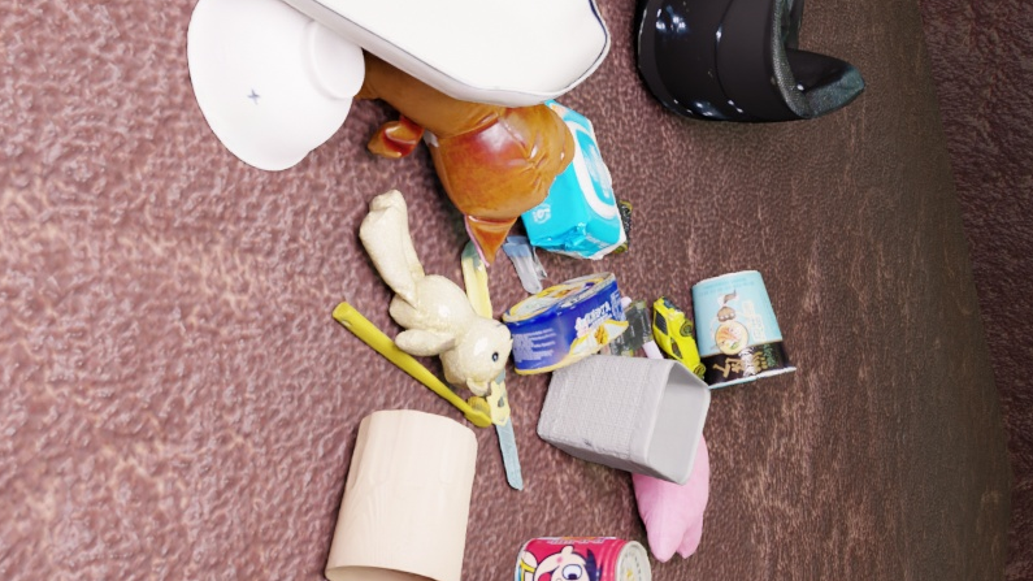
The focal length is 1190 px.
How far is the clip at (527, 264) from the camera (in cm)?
99.6
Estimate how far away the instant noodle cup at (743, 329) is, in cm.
133.2
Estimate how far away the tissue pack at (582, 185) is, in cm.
99.6
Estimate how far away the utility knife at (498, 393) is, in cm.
94.3
